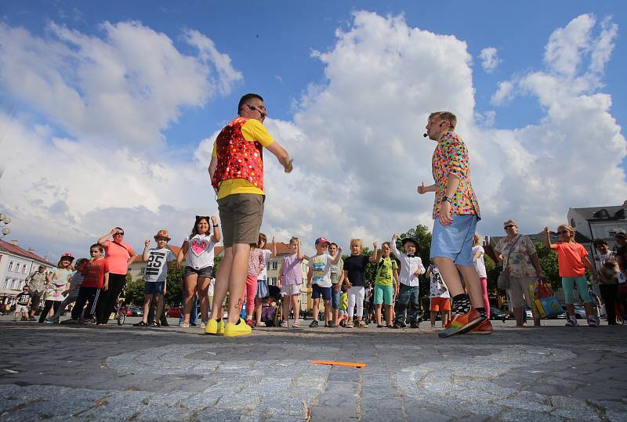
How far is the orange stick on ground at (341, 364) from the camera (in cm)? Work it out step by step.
Opposite edges: (311, 361), (365, 366)
True span ≈ 31.0 cm
Span in pixels = √((365 - 311)² + (366 - 361)²) = 54 px
Focal length ≈ 390 px
Depth = focal length × true span / span in pixels = 390 × 31.0 / 54 = 223.9 cm
